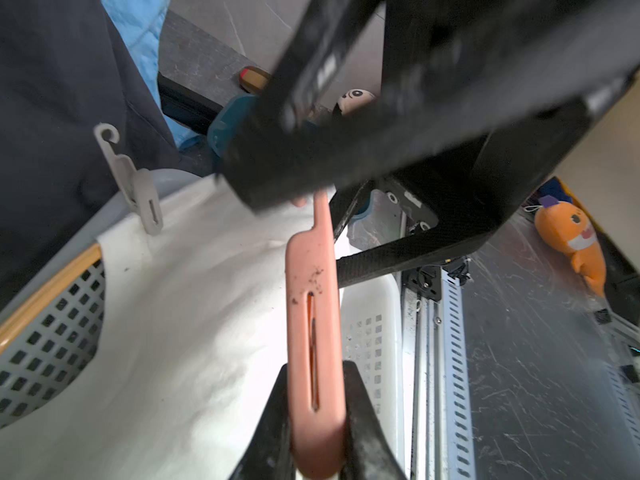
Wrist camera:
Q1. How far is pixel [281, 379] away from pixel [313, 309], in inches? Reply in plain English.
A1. The distance from pixel [281, 379] to pixel [313, 309] is 1.1 inches.

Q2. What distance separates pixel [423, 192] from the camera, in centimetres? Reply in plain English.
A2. The camera sees pixel [423, 192] at a depth of 11.1 centimetres.

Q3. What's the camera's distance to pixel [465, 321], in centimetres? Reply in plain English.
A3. The z-distance from the camera to pixel [465, 321] is 44.2 centimetres.

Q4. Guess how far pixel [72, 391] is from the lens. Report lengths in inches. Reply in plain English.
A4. The camera sees pixel [72, 391] at a depth of 6.6 inches.

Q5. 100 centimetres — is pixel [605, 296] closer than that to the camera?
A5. Yep.

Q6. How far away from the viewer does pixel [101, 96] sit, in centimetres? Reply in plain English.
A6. The camera sees pixel [101, 96] at a depth of 25.9 centimetres.

